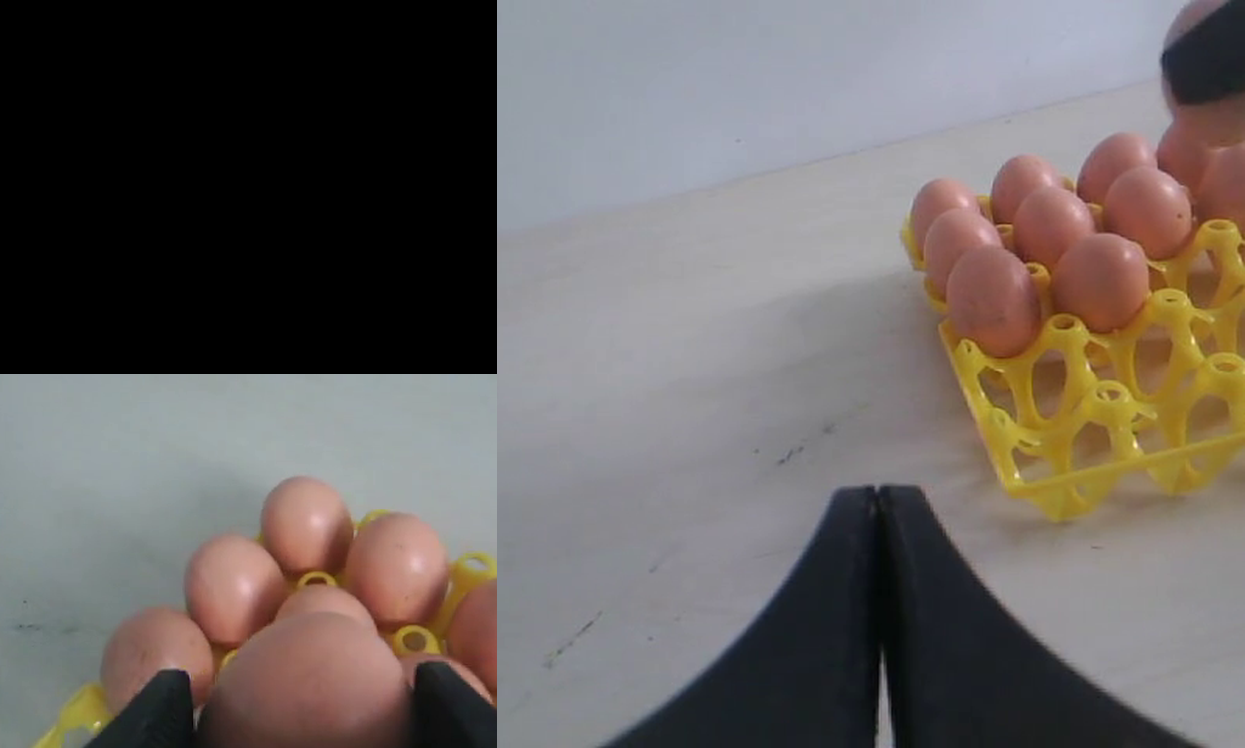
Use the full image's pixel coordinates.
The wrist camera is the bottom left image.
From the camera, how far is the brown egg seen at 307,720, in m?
0.10 m
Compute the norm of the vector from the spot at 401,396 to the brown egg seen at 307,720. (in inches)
13 in
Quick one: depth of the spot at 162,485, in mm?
382 mm
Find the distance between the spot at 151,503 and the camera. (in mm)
373 mm
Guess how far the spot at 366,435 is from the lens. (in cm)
37 cm
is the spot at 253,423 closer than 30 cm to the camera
Nope
